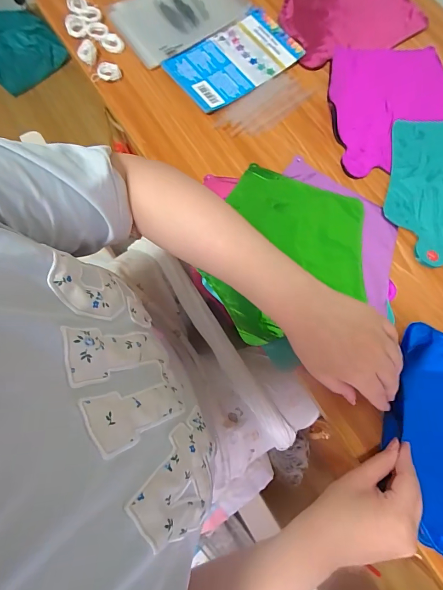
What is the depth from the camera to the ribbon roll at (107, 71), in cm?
49.3
